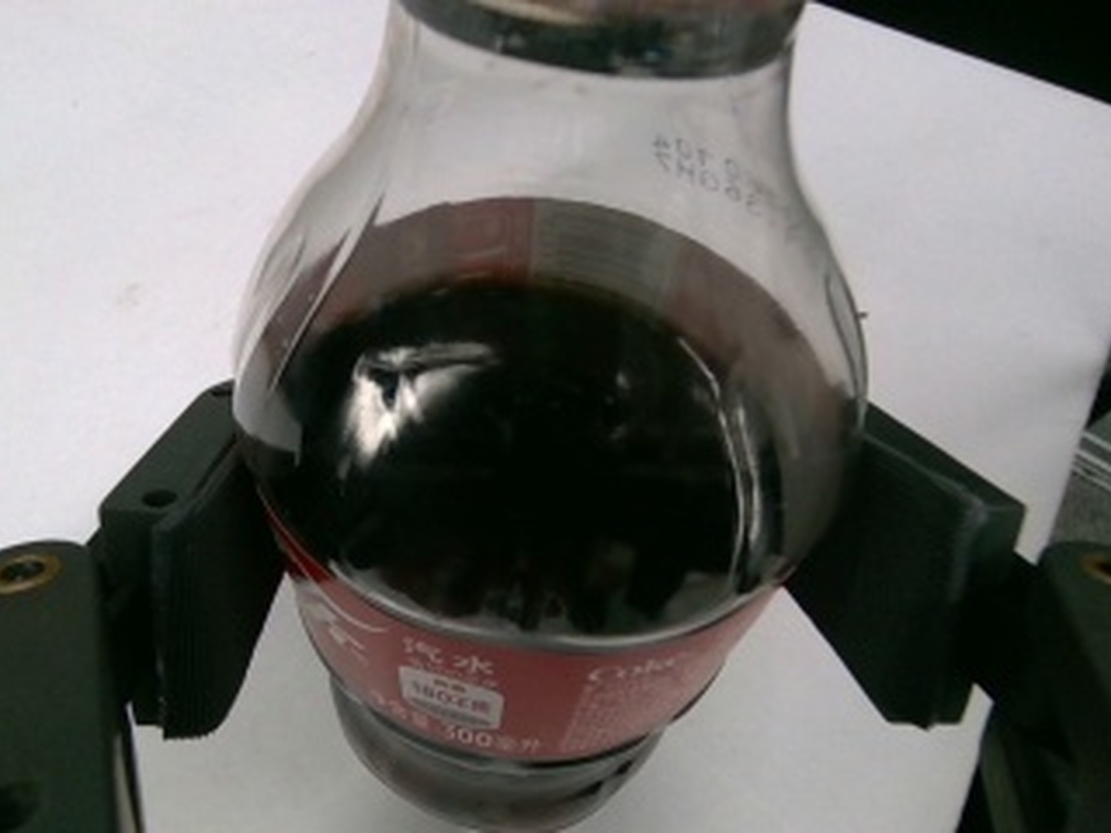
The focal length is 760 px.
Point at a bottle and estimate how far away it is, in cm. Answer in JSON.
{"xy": [546, 393], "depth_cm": 6.4}
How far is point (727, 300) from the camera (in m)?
0.066
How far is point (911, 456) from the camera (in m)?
0.082
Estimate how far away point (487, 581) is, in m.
0.067
